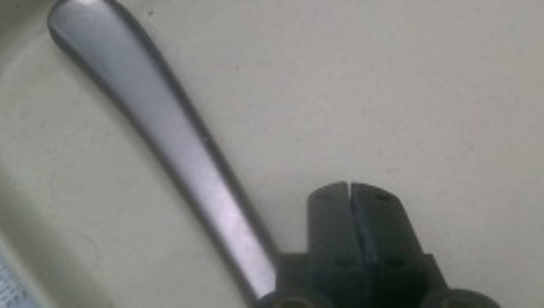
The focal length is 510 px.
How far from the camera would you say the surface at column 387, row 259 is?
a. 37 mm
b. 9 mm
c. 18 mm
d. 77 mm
d.
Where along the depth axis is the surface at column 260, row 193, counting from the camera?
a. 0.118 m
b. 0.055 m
a.
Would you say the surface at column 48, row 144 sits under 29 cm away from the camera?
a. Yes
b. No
a.
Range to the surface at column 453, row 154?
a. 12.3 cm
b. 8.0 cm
a.
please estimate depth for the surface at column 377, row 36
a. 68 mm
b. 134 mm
b.
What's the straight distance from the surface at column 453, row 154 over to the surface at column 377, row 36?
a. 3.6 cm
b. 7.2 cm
a.
